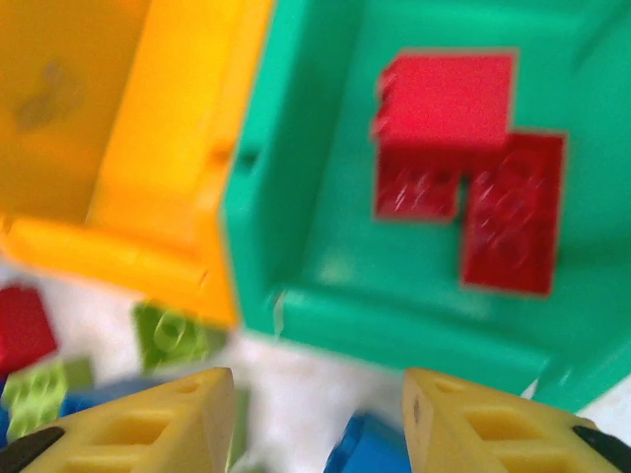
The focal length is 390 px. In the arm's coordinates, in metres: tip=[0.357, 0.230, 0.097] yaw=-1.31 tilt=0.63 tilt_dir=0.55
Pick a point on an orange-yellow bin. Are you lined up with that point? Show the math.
Orange-yellow bin: pixel (148, 148)
Spot straight below the gripper: (346, 357)
Error right in the picture ≈ -0.107 m
Error up in the picture ≈ 0.101 m
Picture right, in the arm's axes = (cos(yaw), sin(yaw)) = (cos(-1.31), sin(-1.31)) = (0.258, -0.966)
Picture up, in the arm's axes = (-sin(yaw), cos(yaw)) = (0.966, 0.258)
Move = error right × picture right + error up × picture up = -0.107 × (0.258, -0.966) + 0.101 × (0.966, 0.258) = (0.070, 0.129) m
New position = tip + move = (0.357, 0.230) + (0.070, 0.129) = (0.427, 0.359) m
Distance to move = √(0.070² + 0.129²) = 0.147 m
Lined up (within 0.02 m)? 0.147 ≥ 0.02, so no
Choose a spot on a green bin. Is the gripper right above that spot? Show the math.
Green bin: pixel (325, 197)
Spot straight below the gripper: (346, 357)
Error right in the picture ≈ -0.012 m
Error up in the picture ≈ 0.068 m
Picture right, in the arm's axes = (cos(yaw), sin(yaw)) = (cos(-1.31), sin(-1.31)) = (0.258, -0.966)
Picture up, in the arm's axes = (-sin(yaw), cos(yaw)) = (0.966, 0.258)
Move = error right × picture right + error up × picture up = -0.012 × (0.258, -0.966) + 0.068 × (0.966, 0.258) = (0.063, 0.029) m
New position = tip + move = (0.357, 0.230) + (0.063, 0.029) = (0.420, 0.259) m
Distance to move = √(0.063² + 0.029²) = 0.069 m
Lined up (within 0.02 m)? 0.069 ≥ 0.02, so no
